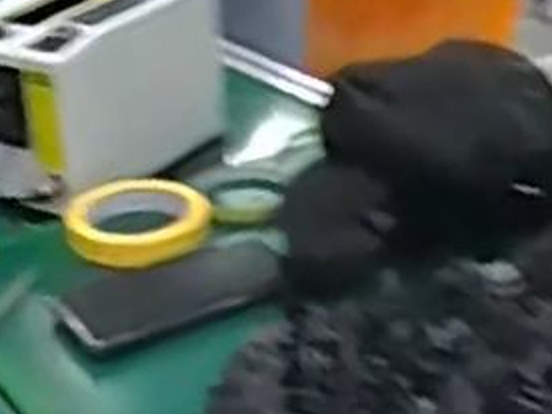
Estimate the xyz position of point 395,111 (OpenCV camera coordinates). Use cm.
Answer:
(8.5, -6.9, 86.8)

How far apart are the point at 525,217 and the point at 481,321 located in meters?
0.14

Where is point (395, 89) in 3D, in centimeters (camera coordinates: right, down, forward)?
(8.6, -8.6, 88.0)

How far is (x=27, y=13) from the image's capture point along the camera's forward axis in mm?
1007

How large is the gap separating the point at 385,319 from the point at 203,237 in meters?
0.23

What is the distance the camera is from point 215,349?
76.1 cm

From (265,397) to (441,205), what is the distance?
21.3cm

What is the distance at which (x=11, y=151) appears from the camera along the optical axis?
100.5 cm

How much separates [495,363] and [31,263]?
35.5 cm

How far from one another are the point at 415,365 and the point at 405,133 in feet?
0.77

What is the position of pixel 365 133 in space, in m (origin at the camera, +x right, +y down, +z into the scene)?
(0.063, -0.053, 0.862)

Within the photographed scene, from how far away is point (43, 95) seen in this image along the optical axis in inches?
37.74

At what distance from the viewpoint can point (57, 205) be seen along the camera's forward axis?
953 millimetres

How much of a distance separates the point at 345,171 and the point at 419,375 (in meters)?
0.23

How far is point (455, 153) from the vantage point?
32.61 inches

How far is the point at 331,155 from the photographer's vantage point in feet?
2.85

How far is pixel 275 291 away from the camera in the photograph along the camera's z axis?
80.0cm

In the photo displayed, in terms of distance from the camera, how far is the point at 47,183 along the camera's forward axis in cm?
97.1
